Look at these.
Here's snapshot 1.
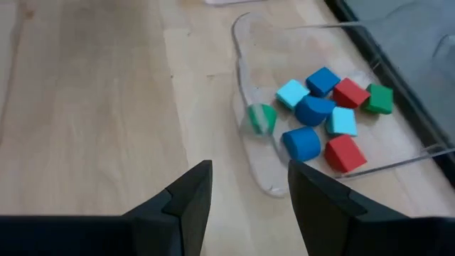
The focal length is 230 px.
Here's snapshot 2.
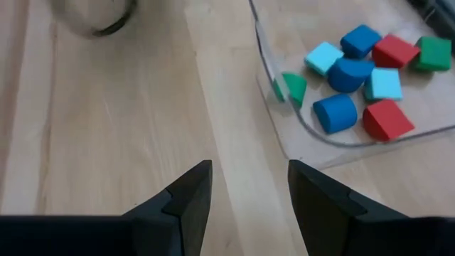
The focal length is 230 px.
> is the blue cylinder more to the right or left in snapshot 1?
right
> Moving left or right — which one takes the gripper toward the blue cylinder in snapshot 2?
right
